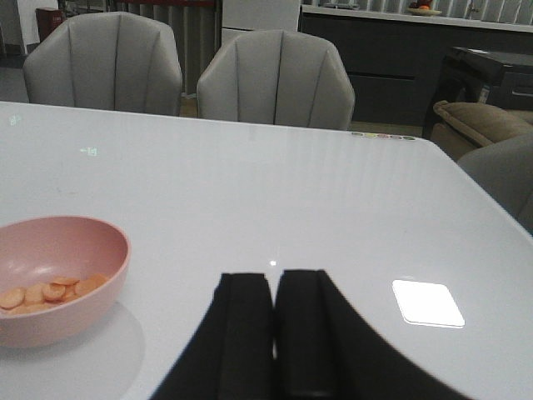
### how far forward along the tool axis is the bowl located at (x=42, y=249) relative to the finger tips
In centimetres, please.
Roughly 23.3 cm.

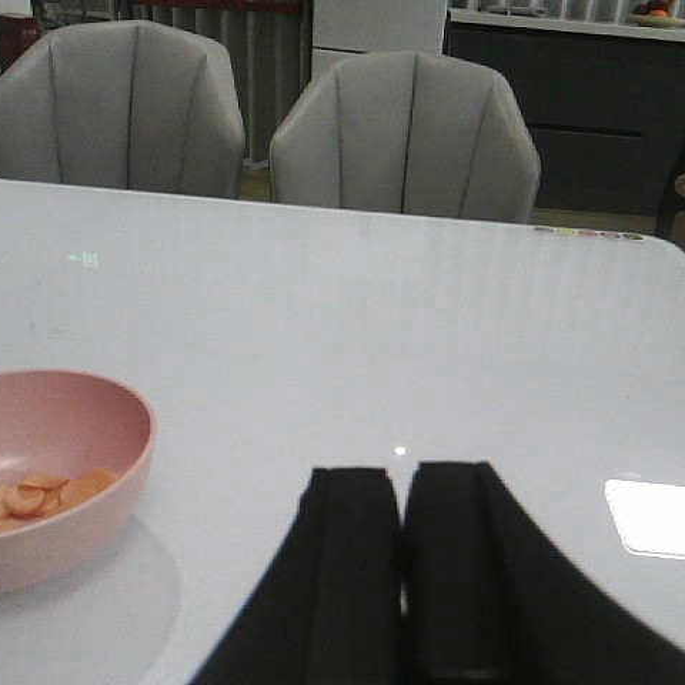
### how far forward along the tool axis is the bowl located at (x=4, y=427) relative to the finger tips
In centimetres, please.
Roughly 23.4 cm.

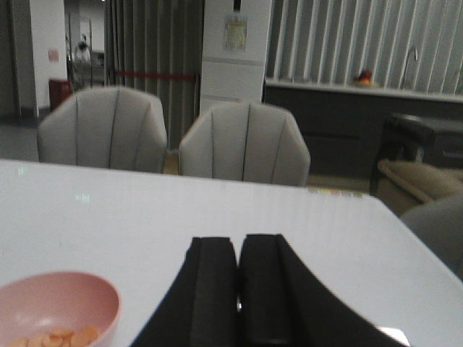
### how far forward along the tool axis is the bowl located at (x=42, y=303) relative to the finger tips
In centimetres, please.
Roughly 20.5 cm.

